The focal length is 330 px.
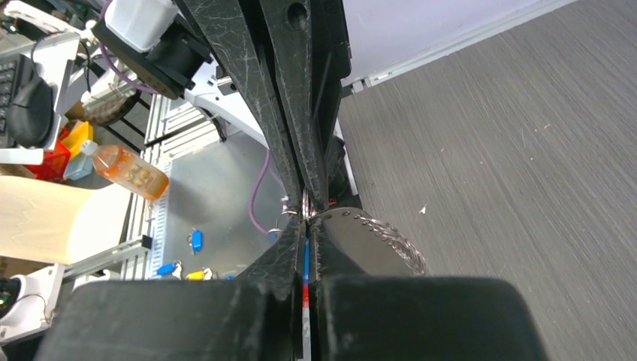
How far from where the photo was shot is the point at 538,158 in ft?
1.69

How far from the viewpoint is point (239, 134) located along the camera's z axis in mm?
819

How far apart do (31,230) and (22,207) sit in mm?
108

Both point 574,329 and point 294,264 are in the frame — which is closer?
point 294,264

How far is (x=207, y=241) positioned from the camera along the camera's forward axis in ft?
2.30

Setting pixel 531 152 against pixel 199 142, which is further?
pixel 199 142

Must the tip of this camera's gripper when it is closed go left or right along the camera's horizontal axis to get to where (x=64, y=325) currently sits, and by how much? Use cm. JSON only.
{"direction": "left", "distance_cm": 2.2}

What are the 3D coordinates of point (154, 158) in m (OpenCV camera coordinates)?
(-0.454, -0.074, 0.916)

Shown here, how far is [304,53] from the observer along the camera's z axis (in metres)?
0.13

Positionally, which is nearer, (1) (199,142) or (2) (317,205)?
(2) (317,205)

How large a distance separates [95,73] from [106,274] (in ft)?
1.52

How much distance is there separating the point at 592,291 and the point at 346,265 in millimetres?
494

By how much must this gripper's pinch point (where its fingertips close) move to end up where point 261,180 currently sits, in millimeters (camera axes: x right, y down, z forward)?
(-115, -28, 570)

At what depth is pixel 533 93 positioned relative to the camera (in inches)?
22.41

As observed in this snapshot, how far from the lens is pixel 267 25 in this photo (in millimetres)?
135

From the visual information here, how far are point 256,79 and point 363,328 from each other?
120 millimetres

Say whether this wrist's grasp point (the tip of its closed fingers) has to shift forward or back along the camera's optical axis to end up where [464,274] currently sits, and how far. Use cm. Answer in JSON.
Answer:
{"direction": "forward", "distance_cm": 33.3}

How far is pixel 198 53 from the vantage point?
0.44 metres

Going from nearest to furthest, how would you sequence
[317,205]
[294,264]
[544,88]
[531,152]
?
[294,264]
[317,205]
[531,152]
[544,88]

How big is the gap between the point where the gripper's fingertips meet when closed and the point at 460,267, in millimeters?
421

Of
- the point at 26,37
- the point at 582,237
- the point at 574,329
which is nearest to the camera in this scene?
the point at 574,329

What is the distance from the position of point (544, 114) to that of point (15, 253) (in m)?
1.88

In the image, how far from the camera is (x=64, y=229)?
4.982ft

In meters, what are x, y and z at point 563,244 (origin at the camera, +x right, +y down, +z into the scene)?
(0.348, 0.084, 0.451)

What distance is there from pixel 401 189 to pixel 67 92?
2.113 ft

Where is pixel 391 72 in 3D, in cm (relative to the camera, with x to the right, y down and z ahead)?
(17.4, -25.2, 72.9)

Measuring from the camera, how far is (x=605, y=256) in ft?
1.40
